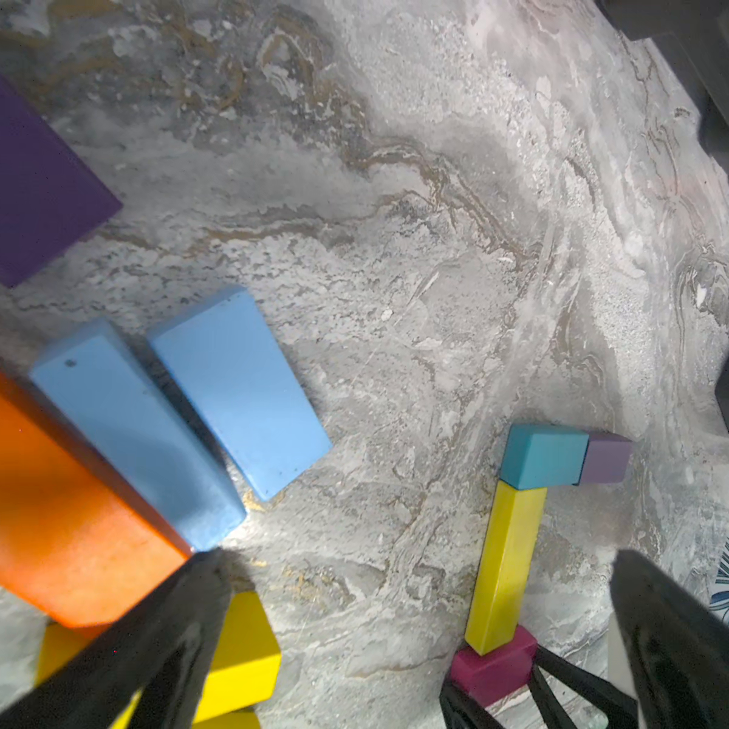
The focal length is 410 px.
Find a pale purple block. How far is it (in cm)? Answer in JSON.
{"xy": [605, 458], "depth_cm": 26.6}
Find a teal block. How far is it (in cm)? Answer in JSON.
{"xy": [544, 456], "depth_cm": 22.4}
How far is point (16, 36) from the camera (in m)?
0.093
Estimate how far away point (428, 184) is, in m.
0.166
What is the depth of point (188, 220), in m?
0.119
